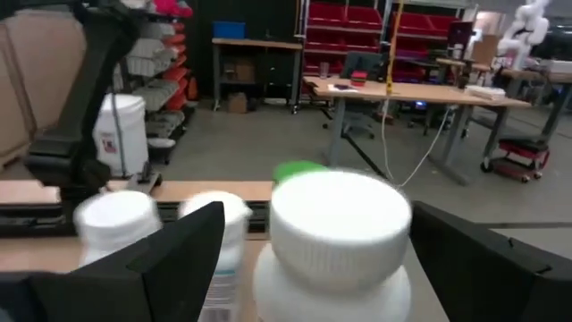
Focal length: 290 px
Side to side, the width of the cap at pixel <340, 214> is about 4.1 cm.
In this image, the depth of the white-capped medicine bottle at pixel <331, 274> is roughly 8.0 cm.
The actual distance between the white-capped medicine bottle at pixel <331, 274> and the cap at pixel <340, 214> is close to 1.7 cm.
